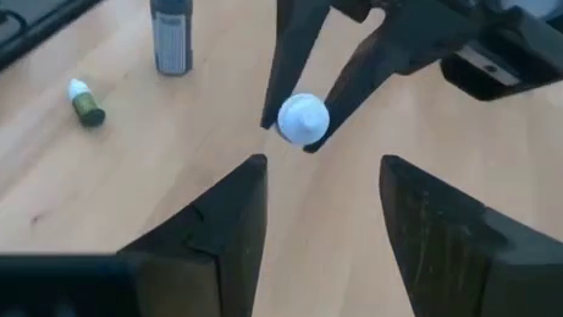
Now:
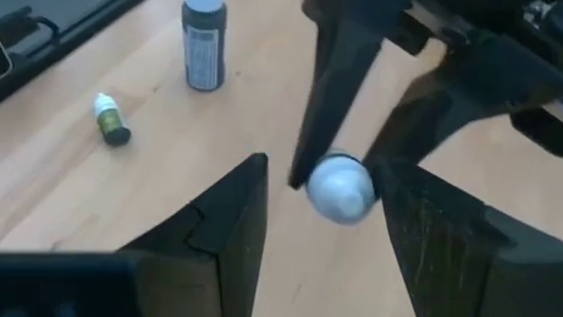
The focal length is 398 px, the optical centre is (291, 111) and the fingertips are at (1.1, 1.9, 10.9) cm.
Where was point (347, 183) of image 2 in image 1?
[307, 109]
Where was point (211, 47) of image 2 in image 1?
[179, 32]
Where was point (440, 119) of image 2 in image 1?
[377, 68]
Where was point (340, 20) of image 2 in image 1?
out of view
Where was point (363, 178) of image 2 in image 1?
[321, 107]
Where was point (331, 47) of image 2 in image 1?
[289, 13]
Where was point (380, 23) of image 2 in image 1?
out of view
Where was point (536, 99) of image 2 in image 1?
[450, 46]
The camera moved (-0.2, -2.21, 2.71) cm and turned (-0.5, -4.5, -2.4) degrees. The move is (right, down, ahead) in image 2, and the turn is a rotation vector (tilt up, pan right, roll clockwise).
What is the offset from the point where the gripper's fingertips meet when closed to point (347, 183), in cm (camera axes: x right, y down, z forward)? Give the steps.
Match in image 1: (307, 109)
Lens distortion: small
Corrected for the turn = (307, 109) rotated by (0.5, 4.5, 2.4) degrees = (339, 107)
Parallax in y = 107 - 183 = -76 px
Pixels from centre = 107 - 111 = -4 px
Depth = (focal length × move down - pixels from centre × move ahead) / parallax = (398 × (-2.21) - (-4) × 2.71) / (-76) = (-879.58 - (-10.84)) / (-76) = -868.74 / (-76) = 11.4 cm
Right of the camera = (x - centre x) × depth / focal length = (347 - 291) × 11.4 / 398 = 1.6 cm
Down from the camera = (y - centre y) × depth / focal length = (183 - 111) × 11.4 / 398 = 2.1 cm
From the fingertips = (right, down, depth) - fingertips = (1.6, 2.1, 11.4) - (1.1, 1.9, 10.9) = (0.5, 0.2, 0.5) cm
Would closing now pinch that exact spot? yes
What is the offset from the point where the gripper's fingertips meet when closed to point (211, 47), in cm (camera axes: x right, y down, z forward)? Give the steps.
Match in image 1: (179, 32)
Lens distortion: small
Corrected for the turn = (179, 32) rotated by (0.5, 4.5, 2.4) degrees = (215, 26)
Parallax in y = 26 - 47 = -21 px
Pixels from centre = 26 - 111 = -85 px
Depth = (focal length × move down - pixels from centre × move ahead) / parallax = (398 × (-2.21) - (-85) × 2.71) / (-21) = (-879.58 - (-230.35)) / (-21) = -649.23 / (-21) = 30.9 cm
Right of the camera = (x - centre x) × depth / focal length = (211 - 291) × 30.9 / 398 = -6.2 cm
Down from the camera = (y - centre y) × depth / focal length = (47 - 111) × 30.9 / 398 = -5.0 cm
From the fingertips = (right, down, depth) - fingertips = (-6.2, -5.0, 30.9) - (1.1, 1.9, 10.9) = (-7.3, -6.9, 20.0) cm
Would closing now pinch that exact spot? no
